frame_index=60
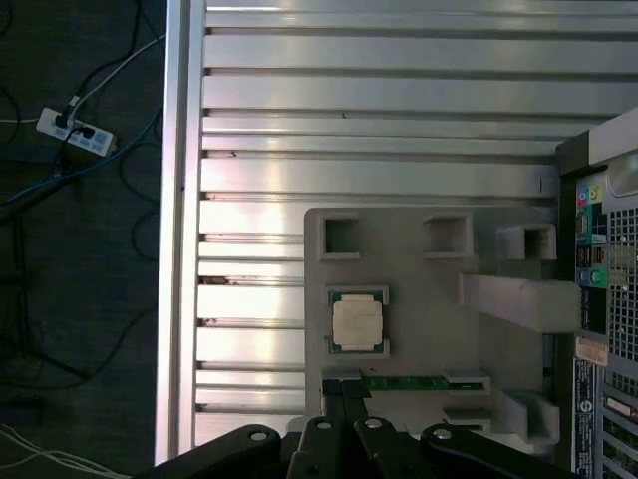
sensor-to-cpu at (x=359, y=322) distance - 0.345 m.
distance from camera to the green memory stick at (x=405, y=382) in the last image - 0.350 m.
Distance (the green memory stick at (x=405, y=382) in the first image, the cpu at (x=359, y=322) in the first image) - 0.069 m.
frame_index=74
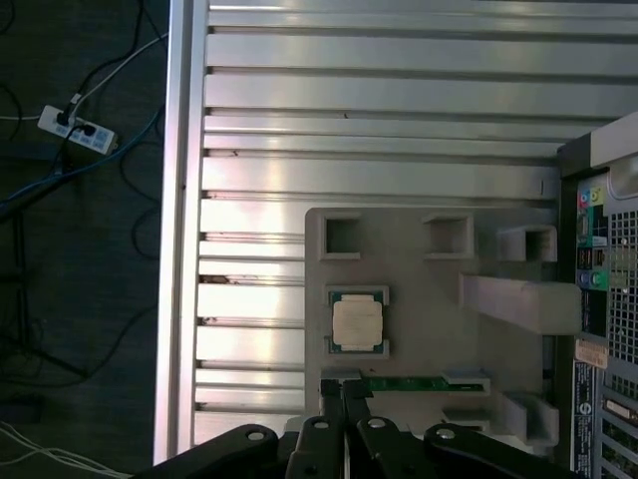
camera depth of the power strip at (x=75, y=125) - 1.169 m.
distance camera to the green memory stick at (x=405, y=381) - 0.352 m.
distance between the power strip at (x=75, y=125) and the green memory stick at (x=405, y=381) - 1.242 m.
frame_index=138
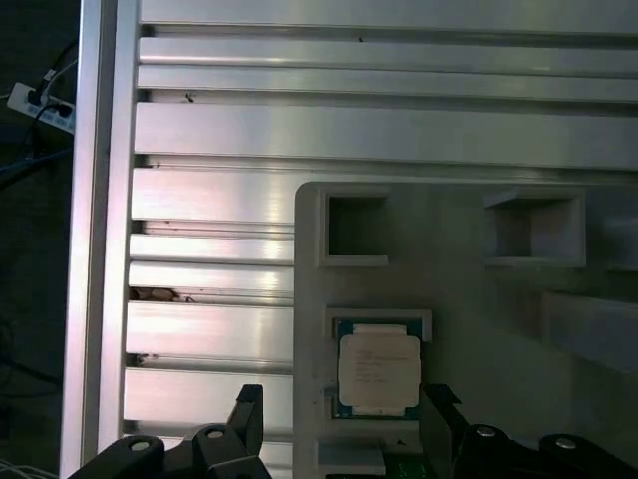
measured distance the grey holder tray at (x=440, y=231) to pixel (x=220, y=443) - 0.167 m.
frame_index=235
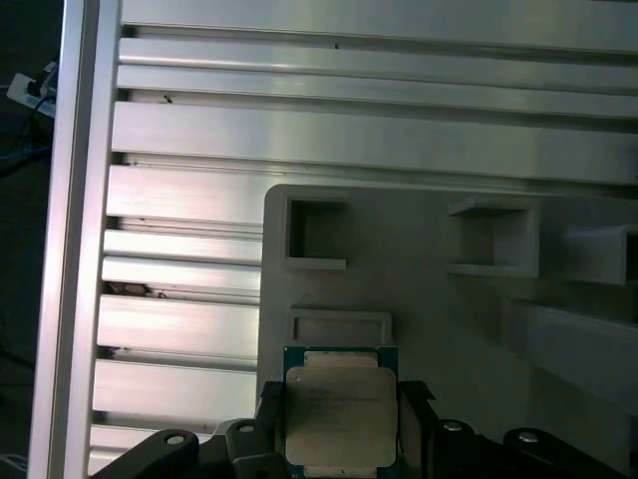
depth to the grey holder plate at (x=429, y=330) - 0.229 m.
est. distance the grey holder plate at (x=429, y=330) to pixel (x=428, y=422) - 0.116 m.
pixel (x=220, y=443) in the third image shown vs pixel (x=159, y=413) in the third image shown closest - Pixel (x=220, y=443) in the third image shown.
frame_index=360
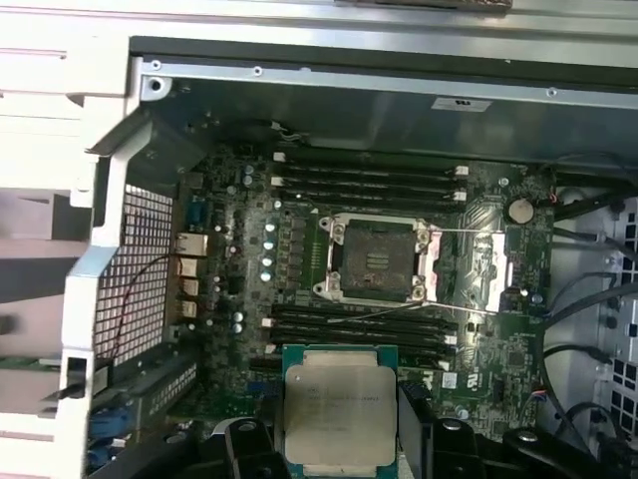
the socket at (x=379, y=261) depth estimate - 0.333 m.
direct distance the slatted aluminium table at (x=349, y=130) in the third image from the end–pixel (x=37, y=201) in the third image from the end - 1.121 m.
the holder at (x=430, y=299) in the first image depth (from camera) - 0.360 m.
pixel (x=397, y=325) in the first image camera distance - 0.359 m.
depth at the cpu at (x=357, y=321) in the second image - 0.345 m.
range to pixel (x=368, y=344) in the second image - 0.345 m.
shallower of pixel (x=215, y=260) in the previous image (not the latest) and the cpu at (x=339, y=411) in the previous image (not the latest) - The cpu at (x=339, y=411) in the previous image (not the latest).
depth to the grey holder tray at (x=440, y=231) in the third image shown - 0.224 m.
